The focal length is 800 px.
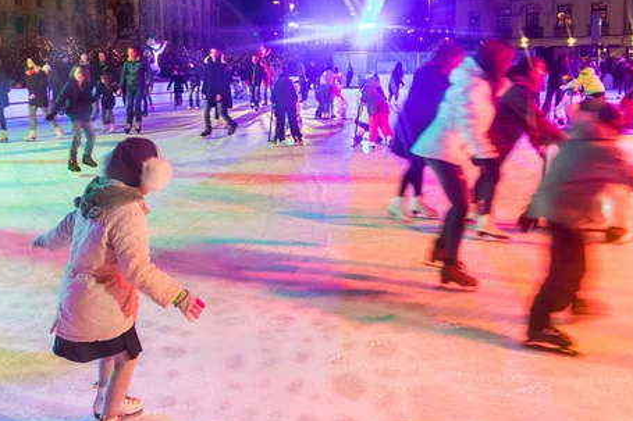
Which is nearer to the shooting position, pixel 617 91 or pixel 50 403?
pixel 50 403

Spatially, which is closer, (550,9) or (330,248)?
(330,248)

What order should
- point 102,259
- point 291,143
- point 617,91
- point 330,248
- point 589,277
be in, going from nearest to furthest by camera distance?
point 102,259, point 589,277, point 330,248, point 291,143, point 617,91

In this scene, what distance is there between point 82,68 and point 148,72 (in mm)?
7355

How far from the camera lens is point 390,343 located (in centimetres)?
431

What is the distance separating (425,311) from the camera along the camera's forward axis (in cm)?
492

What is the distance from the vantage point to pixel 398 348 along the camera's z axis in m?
4.25

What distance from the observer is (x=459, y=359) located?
161 inches

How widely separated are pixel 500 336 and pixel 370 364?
864mm

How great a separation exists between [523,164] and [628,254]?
18.4ft

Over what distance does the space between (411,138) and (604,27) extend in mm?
58203

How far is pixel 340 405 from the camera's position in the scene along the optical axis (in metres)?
3.51

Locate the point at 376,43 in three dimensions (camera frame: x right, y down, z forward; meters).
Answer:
(3.54, -9.88, 47.74)

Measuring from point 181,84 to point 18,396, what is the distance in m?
25.5

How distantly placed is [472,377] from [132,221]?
190 cm

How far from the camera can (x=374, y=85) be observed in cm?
1317

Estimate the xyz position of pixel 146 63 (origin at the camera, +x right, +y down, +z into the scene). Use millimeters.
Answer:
(-3744, -3253, 17723)

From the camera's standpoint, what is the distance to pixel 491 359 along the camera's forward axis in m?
4.10

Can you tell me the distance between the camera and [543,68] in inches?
433

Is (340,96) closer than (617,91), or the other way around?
(340,96)

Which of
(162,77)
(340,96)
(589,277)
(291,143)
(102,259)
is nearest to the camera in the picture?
(102,259)

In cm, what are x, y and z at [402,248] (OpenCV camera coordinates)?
(71, 31, 662)

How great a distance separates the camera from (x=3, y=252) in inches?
257
